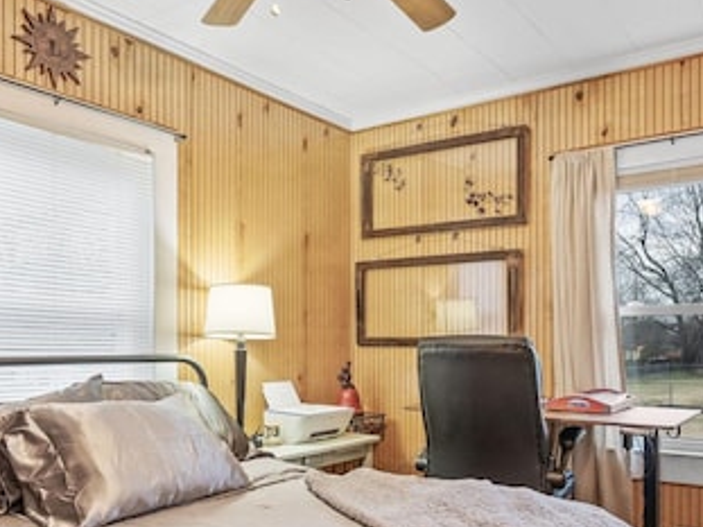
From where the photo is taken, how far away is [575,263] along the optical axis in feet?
11.5

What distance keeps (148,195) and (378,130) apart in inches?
68.8

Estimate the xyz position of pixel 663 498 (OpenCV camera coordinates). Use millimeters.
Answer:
(1562, 1176, 3216)

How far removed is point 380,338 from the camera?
14.2 ft

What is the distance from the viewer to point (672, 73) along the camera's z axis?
3.42 m

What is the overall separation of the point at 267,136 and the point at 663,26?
2.10 m

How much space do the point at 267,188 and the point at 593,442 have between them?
223 cm

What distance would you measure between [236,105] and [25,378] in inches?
70.8

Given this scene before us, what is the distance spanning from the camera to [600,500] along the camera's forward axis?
123 inches

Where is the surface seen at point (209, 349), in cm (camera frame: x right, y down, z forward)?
(-72, 45, 352)

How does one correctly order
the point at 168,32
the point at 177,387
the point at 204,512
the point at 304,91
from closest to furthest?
the point at 204,512
the point at 177,387
the point at 168,32
the point at 304,91

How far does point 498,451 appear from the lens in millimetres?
2653

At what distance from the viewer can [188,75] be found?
11.7 feet

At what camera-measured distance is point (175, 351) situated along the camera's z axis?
3321mm

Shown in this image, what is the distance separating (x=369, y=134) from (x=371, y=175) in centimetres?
28

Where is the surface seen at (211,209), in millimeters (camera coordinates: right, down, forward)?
(-715, -265, 3623)

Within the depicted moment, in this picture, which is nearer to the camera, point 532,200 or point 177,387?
point 177,387

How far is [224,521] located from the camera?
192cm

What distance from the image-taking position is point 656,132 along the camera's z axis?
3.42m

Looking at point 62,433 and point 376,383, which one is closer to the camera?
point 62,433

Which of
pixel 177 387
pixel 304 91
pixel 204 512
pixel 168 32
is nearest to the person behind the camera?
pixel 204 512

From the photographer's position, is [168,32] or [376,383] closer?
[168,32]

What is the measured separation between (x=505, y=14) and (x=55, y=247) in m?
2.18
